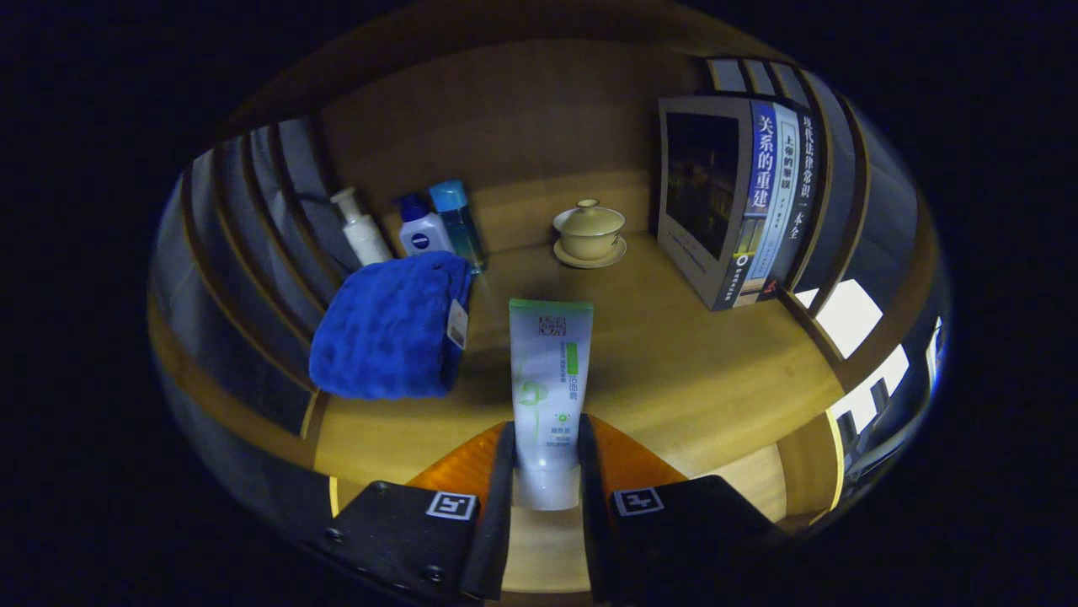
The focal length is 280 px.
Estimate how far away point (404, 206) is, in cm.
28.6
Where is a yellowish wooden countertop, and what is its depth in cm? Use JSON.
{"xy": [674, 371], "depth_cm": 22.4}
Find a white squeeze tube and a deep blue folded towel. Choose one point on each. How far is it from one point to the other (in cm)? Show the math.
White squeeze tube: at (550, 396), depth ≈ 11.9 cm
Deep blue folded towel: at (387, 324), depth ≈ 23.2 cm
Offset in the image plane ≈ 15.6 cm
Depth offset = 23.2 − 11.9 = 11.3 cm
Distance = √(offset in the image plane² + depth offset²) = √(15.6² + 11.3²) = 19.3 cm
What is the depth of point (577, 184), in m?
0.340
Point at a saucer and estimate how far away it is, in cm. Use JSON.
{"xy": [589, 263], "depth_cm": 33.1}
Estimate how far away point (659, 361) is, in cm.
23.5
